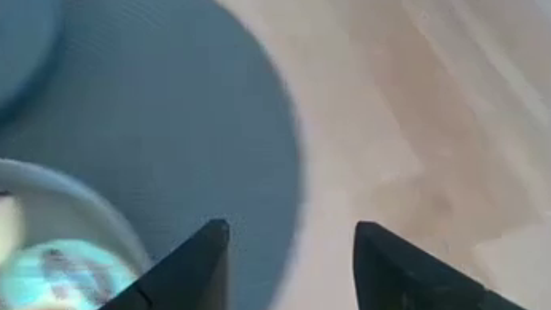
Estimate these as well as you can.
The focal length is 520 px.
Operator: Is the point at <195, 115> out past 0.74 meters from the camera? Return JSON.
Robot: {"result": false}
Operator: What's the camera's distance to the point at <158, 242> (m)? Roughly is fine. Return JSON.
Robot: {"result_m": 0.25}
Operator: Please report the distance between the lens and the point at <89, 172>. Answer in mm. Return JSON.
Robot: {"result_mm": 273}
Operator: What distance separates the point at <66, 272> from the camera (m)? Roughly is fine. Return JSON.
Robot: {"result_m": 0.21}
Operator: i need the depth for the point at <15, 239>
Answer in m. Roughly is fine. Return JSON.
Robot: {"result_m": 0.21}
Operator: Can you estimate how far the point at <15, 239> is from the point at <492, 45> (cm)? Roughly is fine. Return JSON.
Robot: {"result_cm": 31}
